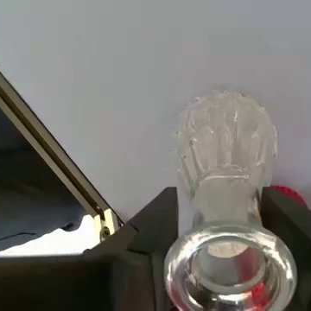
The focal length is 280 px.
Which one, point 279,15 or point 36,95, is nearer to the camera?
point 279,15

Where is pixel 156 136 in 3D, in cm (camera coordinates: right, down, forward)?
(0.2, -1.5, 21.7)

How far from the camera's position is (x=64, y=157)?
245 mm

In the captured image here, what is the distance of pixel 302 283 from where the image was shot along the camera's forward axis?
0.07 metres

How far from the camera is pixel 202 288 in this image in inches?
2.85

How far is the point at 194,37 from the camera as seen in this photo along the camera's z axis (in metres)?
0.19

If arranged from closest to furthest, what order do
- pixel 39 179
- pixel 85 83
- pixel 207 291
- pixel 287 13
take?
pixel 207 291
pixel 287 13
pixel 85 83
pixel 39 179

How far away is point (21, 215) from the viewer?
594mm

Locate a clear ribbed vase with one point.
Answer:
[227,155]

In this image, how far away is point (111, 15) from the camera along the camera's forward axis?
0.642ft

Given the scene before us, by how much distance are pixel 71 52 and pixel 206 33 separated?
9.8 cm

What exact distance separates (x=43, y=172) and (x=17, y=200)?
0.07 metres

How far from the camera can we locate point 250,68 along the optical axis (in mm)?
184

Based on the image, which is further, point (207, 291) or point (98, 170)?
point (98, 170)

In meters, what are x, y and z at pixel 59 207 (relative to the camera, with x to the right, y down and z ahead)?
(-0.196, 0.108, 0.614)

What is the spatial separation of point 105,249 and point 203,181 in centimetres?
4.8

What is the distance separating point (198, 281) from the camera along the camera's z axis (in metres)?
0.07

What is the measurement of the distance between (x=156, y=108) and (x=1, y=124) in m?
0.48
